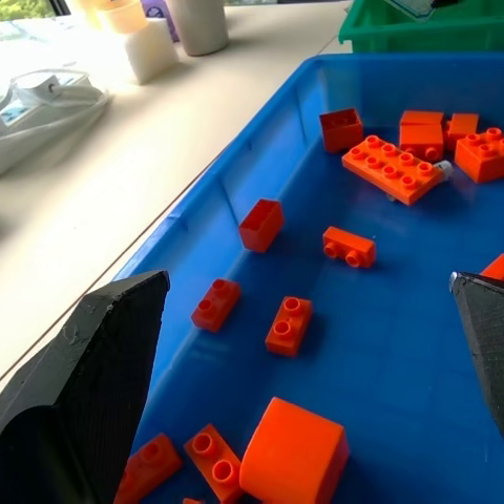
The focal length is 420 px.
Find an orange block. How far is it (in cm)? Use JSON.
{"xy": [406, 177], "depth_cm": 25.5}
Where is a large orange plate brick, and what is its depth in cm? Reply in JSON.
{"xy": [206, 448], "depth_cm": 17.2}
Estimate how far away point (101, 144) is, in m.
0.418
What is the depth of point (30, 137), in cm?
40.3
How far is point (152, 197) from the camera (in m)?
0.332
